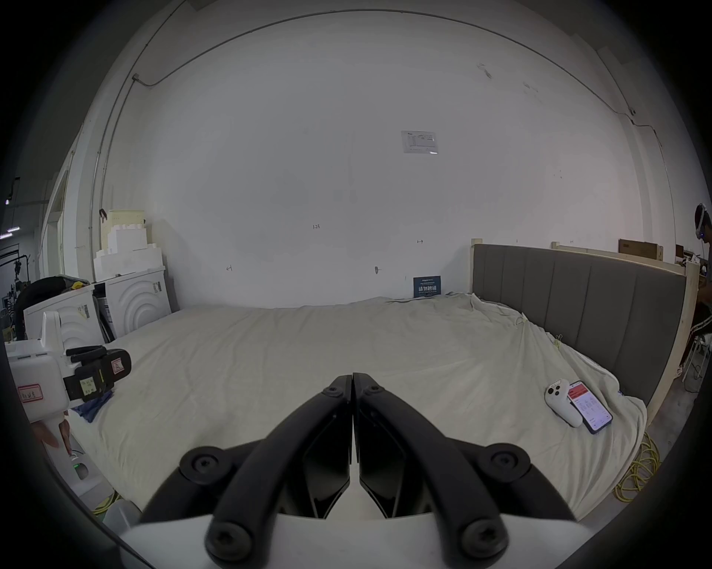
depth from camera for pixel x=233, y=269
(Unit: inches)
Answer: Seen from the camera, pixel x=233, y=269 lies at a depth of 49.1 in.
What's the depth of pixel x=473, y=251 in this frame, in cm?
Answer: The estimated depth of pixel x=473, y=251 from the camera is 109.2 cm.
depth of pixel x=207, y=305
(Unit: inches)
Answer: The distance between the lens and pixel x=207, y=305 is 49.3 in.
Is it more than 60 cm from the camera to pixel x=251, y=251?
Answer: Yep.
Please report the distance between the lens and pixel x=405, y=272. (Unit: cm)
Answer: The depth of pixel x=405, y=272 is 123.0 cm.
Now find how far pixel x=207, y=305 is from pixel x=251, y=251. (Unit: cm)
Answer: Measured point to point, pixel x=251, y=251 and pixel x=207, y=305 are 53.8 cm apart.
